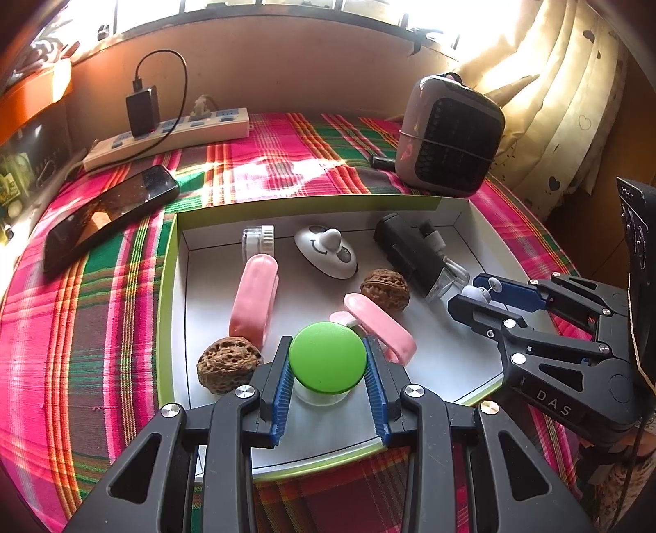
Question: Compared with the green lid near <327, 356>, is the charger near <142, 112> farther from the camera or closer to it?
Answer: farther

Question: With the white round gadget near <326, 252> as the fixed target, is the green lid near <327, 356> moved down or up in the image?
Answer: up

Question: To place the green lid near <327, 356> at the charger near <142, 112>, would a person move it down or up in the picture?
Answer: up

Question: To end up at the charger near <142, 112>, should the green lid near <327, 356> be nudged left or right?
Answer: left

Question: Which way does the green lid near <327, 356> need to move relative to the camera to reach the white round gadget near <326, 252>, farther or closer?
Answer: farther

